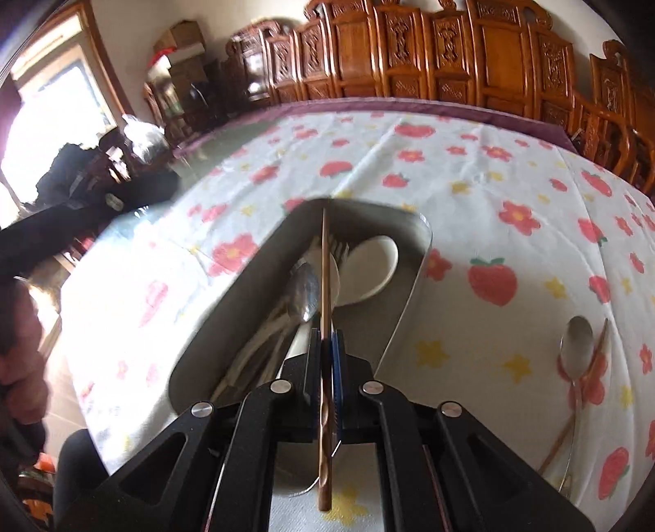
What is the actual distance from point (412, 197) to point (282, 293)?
0.184m

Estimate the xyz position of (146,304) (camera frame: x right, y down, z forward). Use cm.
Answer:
(-23.9, 3.7, 27.3)

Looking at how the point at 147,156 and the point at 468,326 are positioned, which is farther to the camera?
the point at 147,156

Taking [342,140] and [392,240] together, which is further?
[342,140]

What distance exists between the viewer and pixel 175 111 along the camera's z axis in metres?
1.288

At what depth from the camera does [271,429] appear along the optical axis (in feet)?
0.206

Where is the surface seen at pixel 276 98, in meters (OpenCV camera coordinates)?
(-0.304, -1.094, 1.254)

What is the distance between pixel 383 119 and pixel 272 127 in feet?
1.005

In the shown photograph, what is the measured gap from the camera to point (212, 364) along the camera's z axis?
0.171 m

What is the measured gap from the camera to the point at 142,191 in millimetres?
88

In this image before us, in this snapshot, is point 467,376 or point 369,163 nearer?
point 467,376

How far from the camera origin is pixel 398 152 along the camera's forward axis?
34.9 centimetres

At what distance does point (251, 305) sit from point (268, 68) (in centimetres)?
162.5

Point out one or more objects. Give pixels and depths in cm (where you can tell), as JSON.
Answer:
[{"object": "white spoon", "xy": [370, 262], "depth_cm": 19.9}, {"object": "brown chopstick", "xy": [326, 253]}, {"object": "metal spoon", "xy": [305, 293], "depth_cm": 17.9}, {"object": "grey metal tray", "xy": [409, 287]}]

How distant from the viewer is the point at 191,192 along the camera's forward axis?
0.448 meters

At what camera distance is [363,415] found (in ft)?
0.233

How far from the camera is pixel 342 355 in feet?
0.326

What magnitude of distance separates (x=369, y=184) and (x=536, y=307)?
24.2 centimetres
